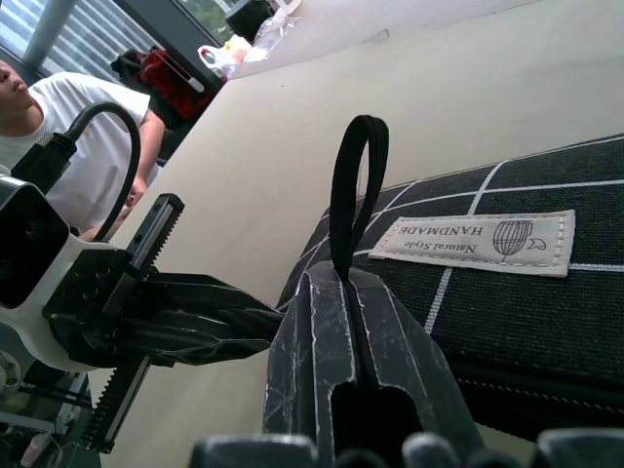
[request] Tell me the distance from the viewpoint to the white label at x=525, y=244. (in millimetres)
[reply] 110 mm
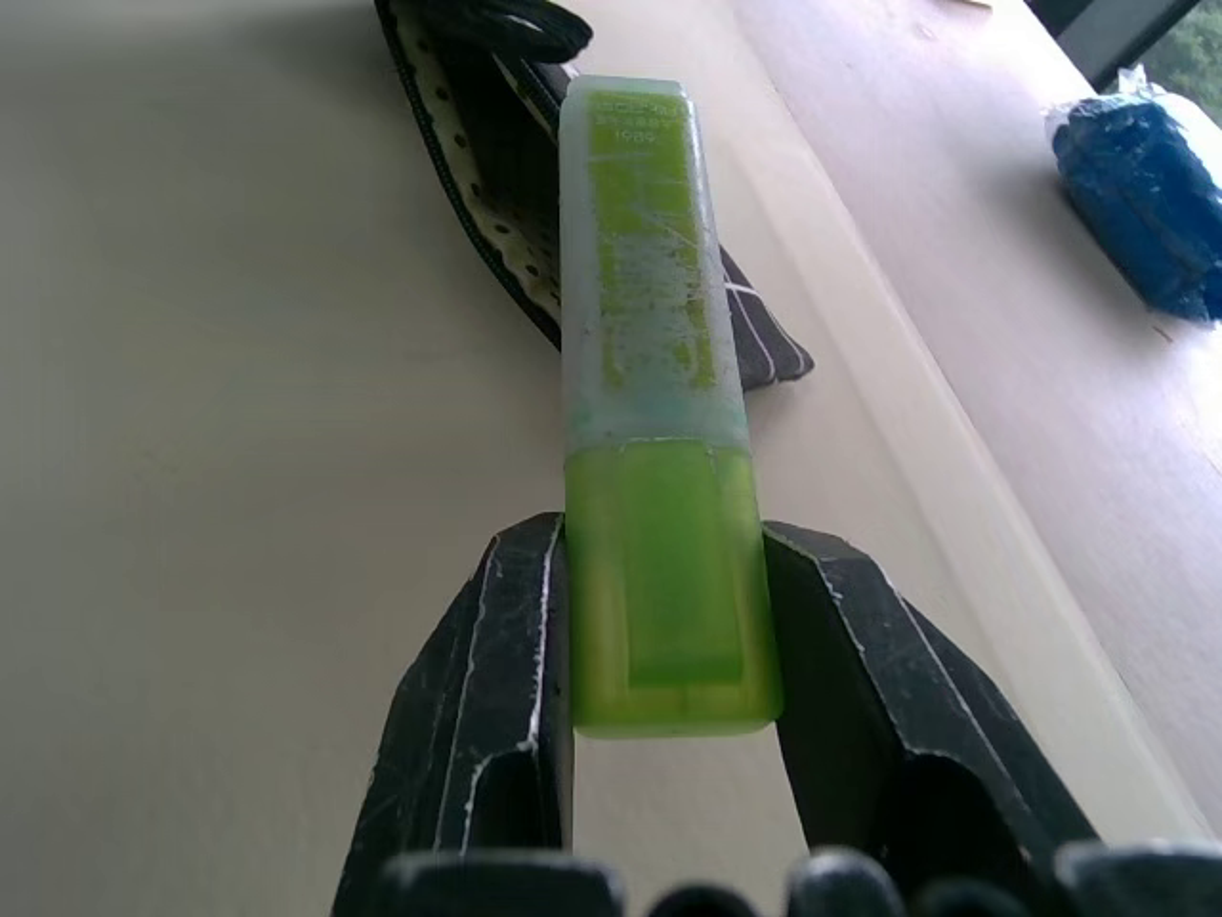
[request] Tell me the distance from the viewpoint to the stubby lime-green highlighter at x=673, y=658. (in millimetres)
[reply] 83 mm
